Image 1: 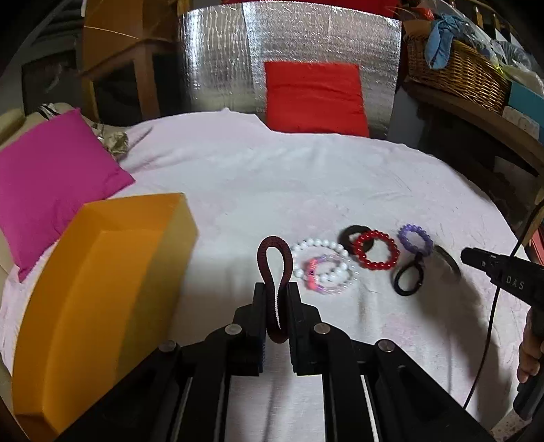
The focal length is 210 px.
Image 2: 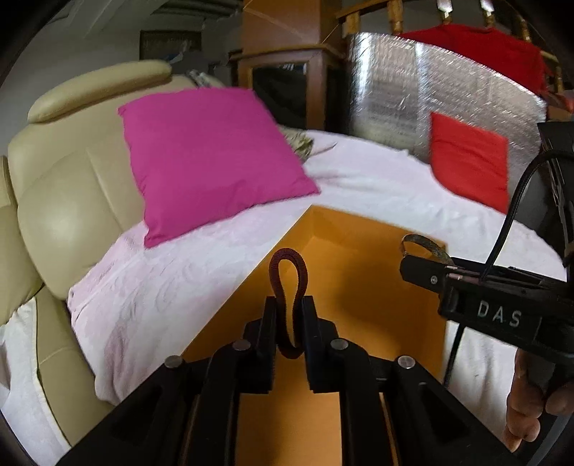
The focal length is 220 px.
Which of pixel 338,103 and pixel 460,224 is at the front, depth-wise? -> pixel 460,224
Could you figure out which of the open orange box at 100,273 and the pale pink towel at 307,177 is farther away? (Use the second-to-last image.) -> the pale pink towel
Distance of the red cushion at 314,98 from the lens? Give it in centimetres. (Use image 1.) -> about 70.5 centimetres
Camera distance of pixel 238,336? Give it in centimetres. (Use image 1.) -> about 6.9 centimetres
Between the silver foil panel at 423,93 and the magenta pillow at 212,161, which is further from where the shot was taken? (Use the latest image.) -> the silver foil panel
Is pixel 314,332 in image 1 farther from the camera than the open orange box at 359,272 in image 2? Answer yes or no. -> no
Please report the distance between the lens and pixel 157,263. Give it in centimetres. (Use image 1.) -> about 16.3 centimetres
